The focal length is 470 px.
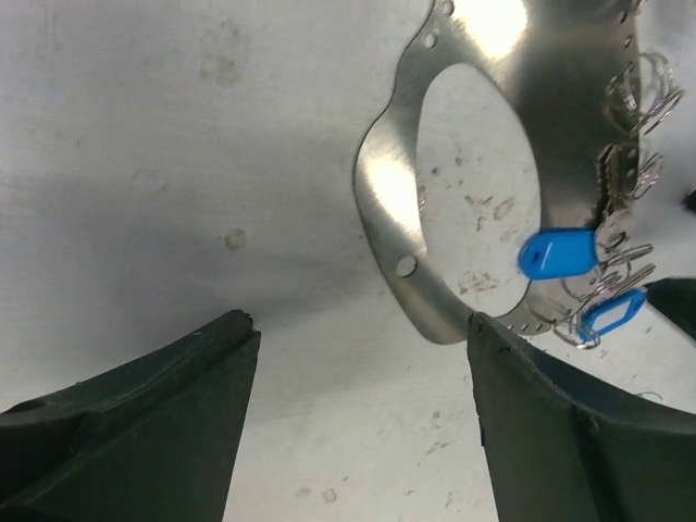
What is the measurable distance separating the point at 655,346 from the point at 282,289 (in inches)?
10.22

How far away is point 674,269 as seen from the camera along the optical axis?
25.2cm

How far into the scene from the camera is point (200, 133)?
4.79 inches

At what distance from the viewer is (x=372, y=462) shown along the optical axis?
222 millimetres

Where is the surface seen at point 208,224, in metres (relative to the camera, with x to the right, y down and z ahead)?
(-0.039, -0.010, 0.134)

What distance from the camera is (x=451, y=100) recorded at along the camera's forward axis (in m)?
0.14

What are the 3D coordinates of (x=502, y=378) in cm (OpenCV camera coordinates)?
(3.4, 2.6, 10.2)

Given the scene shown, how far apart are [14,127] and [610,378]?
315 mm

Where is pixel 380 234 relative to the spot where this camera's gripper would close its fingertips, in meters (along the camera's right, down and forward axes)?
(0.008, -0.028, 0.010)

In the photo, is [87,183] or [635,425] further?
[87,183]

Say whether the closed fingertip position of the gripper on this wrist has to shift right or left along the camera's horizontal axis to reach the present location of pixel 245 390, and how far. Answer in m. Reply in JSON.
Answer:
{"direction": "left", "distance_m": 0.033}

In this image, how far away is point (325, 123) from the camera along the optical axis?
0.437 feet

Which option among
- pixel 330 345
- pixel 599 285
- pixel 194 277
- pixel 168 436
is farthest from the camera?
pixel 599 285

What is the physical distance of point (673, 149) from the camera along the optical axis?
202 mm

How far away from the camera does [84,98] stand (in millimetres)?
108

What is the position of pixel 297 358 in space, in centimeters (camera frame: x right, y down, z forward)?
(-1.8, 3.5, 17.1)

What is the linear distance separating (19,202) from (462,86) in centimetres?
12.3

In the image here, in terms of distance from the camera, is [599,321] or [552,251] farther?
[599,321]

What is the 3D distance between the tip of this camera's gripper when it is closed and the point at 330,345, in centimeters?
3.0

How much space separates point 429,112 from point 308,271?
6.3 cm

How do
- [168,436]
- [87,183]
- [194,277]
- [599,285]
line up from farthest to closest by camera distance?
[599,285], [194,277], [87,183], [168,436]

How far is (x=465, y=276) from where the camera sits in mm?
186

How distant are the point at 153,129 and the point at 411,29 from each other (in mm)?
73

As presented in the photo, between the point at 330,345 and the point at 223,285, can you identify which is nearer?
the point at 223,285

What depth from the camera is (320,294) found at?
0.16 meters

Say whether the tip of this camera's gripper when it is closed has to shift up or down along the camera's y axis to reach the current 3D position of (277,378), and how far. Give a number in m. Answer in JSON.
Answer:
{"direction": "down", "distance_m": 0.024}

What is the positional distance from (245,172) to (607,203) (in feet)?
0.52
